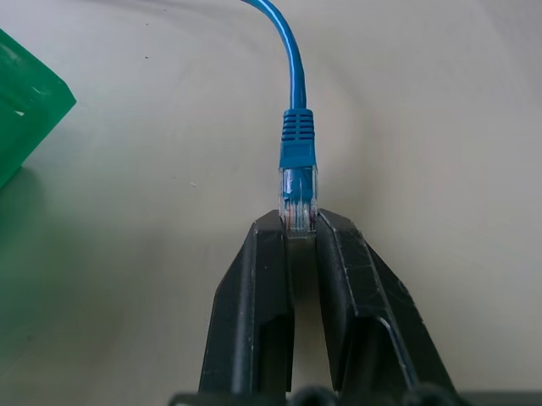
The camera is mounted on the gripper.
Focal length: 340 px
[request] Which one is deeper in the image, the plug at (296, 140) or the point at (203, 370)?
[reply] I'd go with the plug at (296, 140).
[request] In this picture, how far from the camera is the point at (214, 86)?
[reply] It's about 14.0 centimeters away.
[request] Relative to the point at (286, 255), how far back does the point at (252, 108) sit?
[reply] That's about 6.0 centimeters.
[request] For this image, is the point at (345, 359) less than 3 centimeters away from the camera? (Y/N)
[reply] N
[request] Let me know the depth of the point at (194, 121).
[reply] About 12.9 centimeters.
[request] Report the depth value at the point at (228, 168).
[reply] 11.8 centimeters or so.
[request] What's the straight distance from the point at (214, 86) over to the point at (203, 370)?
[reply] Straight line: 11.4 centimeters.
